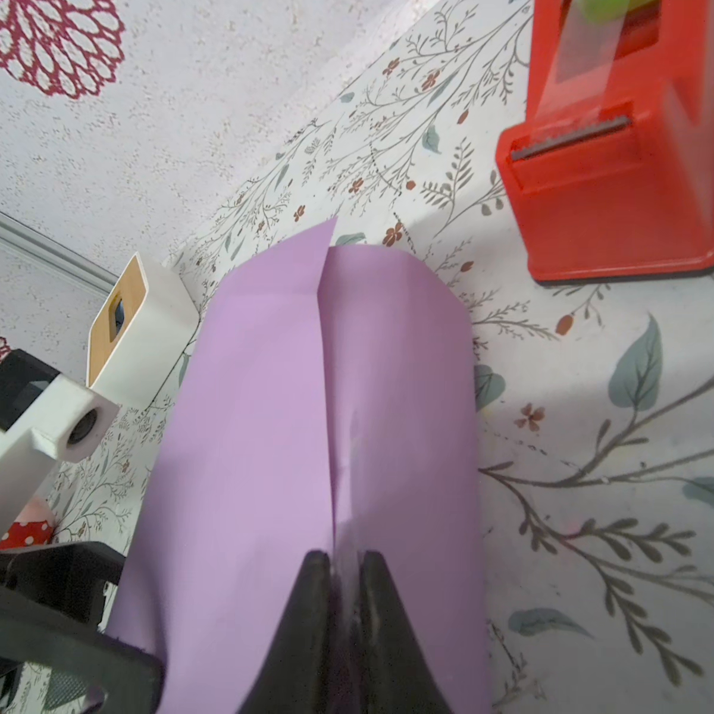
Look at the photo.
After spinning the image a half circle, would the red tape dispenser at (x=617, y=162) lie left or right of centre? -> Left.
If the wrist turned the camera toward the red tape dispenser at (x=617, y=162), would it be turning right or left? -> Right.
